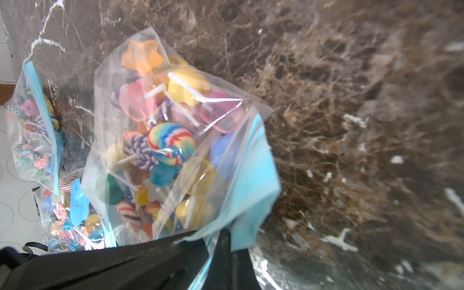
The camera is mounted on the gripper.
lateral and vertical gripper move to the ziploc bag seen at column 174, row 119 - Left 1.4in, then up 2.2in.
TCP to the ziploc bag seen at column 174, row 119 along tool axis - 1.3in.
